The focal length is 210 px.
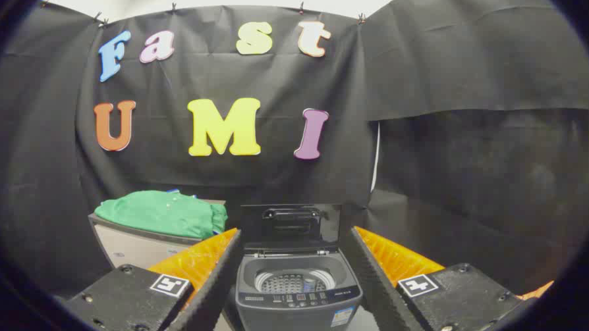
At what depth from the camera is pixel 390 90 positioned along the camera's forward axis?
818 millimetres

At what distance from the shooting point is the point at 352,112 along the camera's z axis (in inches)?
40.68

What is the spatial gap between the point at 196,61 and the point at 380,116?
95.6cm

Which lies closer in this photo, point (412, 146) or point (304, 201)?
point (412, 146)

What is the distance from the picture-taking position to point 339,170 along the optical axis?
3.593 feet

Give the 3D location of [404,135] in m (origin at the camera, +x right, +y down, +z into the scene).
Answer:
(0.493, -0.145, 0.850)

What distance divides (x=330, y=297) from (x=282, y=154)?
0.763 m

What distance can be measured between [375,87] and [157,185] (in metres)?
1.250

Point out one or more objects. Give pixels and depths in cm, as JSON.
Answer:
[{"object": "box", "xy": [134, 245], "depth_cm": 40.0}, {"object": "green clothes", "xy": [161, 213], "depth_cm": 49.1}, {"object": "washing machine", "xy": [298, 305], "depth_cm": 46.3}]

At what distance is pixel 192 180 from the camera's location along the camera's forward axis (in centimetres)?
98.1

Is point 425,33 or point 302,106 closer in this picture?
point 425,33

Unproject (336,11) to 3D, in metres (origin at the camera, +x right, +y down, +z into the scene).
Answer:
(0.254, -1.077, 0.943)

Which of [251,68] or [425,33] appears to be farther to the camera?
[251,68]

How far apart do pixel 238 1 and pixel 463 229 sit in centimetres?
163.9

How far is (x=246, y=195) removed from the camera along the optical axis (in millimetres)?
1059

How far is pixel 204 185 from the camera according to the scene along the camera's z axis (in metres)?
1.001

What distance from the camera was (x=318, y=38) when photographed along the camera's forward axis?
934 mm

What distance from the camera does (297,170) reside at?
3.559ft
